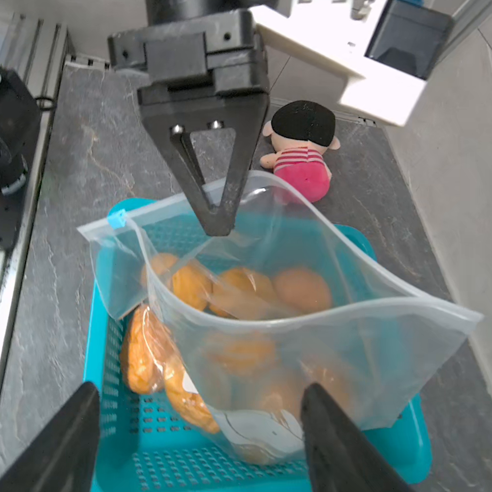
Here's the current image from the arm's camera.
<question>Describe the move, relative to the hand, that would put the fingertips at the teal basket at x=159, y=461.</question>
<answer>4.7 centimetres to the left, 26.2 centimetres down and 12.3 centimetres forward.</answer>
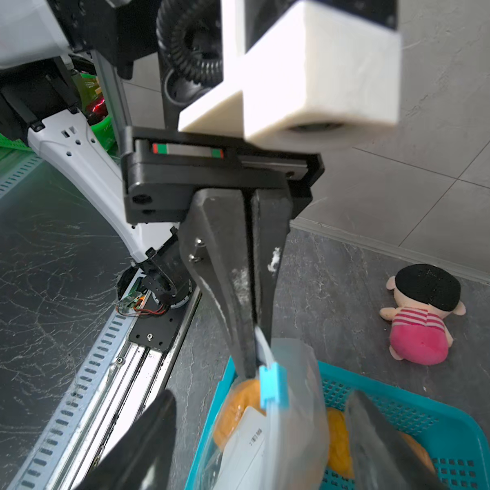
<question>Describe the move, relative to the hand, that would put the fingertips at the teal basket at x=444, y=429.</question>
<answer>24.5 centimetres to the right, 29.3 centimetres down and 17.2 centimetres forward.</answer>
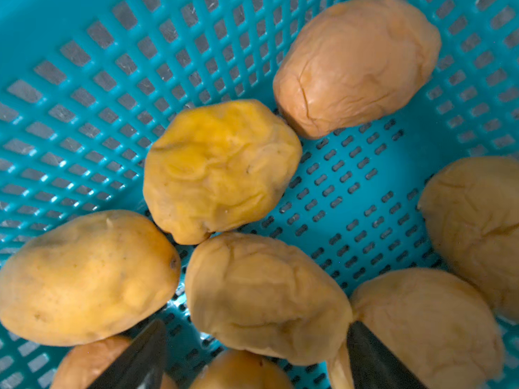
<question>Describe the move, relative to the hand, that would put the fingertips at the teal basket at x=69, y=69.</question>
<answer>6.8 centimetres to the left, 8.8 centimetres up and 3.0 centimetres forward.</answer>
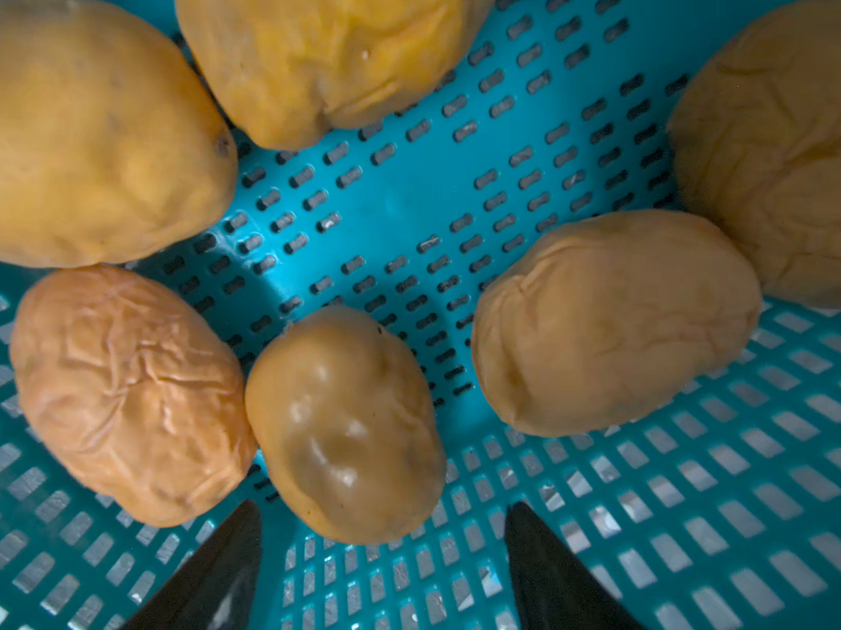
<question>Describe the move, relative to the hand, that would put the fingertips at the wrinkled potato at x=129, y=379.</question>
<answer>7.5 centimetres to the left, 2.8 centimetres up and 1.9 centimetres forward.</answer>
